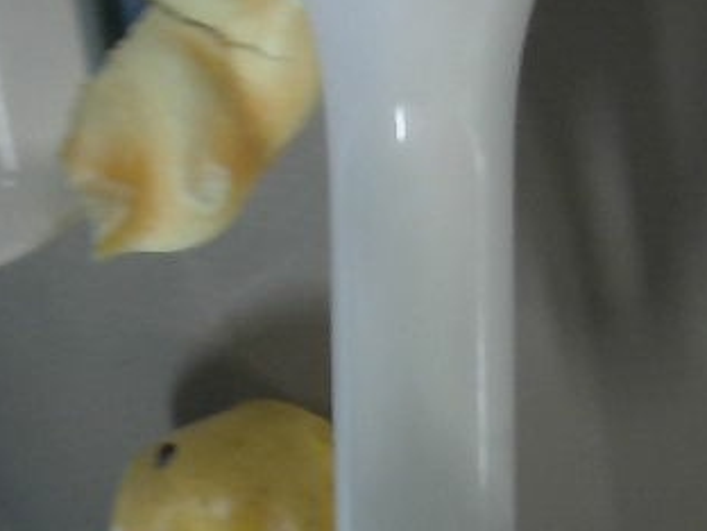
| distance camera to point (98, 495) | 257 mm |
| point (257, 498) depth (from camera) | 197 mm |
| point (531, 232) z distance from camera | 211 mm |
